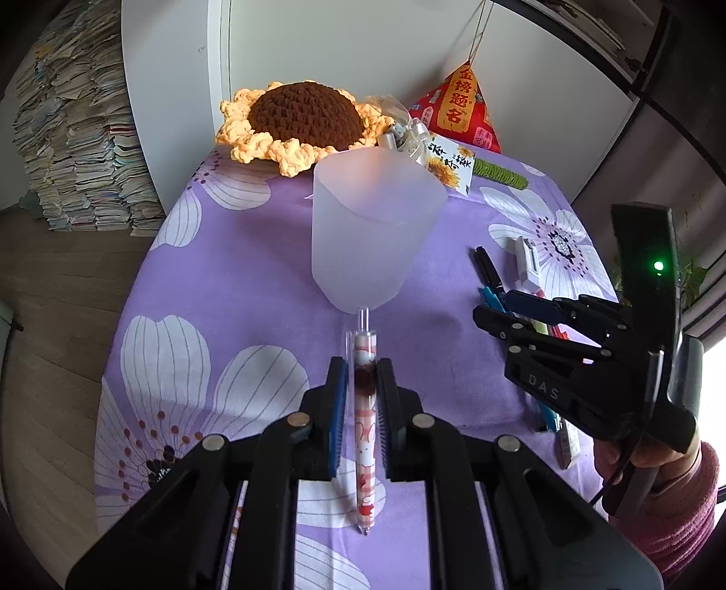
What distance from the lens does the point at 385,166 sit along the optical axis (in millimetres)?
152

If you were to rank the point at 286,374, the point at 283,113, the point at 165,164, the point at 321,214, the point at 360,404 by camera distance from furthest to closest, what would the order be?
the point at 165,164, the point at 283,113, the point at 286,374, the point at 321,214, the point at 360,404

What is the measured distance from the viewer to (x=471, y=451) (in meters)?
0.07

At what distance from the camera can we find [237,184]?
257mm

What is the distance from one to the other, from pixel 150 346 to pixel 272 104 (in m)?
0.25

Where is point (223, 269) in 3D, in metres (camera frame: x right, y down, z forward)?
(-0.113, -0.021, 0.202)

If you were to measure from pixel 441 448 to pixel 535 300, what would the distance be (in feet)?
0.55

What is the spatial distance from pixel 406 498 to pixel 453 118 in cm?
54.9

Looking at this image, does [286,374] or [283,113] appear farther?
[283,113]

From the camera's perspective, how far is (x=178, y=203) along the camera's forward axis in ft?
0.75

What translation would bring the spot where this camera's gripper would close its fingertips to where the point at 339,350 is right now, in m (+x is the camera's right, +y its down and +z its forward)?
(-0.017, 0.002, 0.056)

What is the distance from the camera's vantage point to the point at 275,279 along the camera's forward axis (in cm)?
20.6

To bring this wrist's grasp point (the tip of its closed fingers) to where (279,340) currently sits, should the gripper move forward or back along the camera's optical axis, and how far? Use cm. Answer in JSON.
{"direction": "forward", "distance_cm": 5.2}

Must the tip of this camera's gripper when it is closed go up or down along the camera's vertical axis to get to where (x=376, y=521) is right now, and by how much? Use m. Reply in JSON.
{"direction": "down", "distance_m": 0.104}

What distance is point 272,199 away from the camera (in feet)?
0.82

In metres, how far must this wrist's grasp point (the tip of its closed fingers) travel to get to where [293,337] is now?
0.07

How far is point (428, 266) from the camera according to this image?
240 mm

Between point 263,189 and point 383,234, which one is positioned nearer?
point 383,234

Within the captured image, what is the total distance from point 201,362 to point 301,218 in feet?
0.50

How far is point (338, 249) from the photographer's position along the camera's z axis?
0.15 m

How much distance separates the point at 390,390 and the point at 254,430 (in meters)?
0.10

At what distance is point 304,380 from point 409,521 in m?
0.12

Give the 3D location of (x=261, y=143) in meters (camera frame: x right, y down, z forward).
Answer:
(-0.095, -0.142, 0.217)

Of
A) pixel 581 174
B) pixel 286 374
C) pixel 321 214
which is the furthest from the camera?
pixel 581 174

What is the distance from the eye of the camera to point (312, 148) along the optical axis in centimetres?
23.8

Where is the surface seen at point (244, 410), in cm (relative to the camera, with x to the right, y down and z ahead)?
(-7.5, 7.1, 15.3)

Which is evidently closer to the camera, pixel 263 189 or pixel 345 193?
pixel 345 193
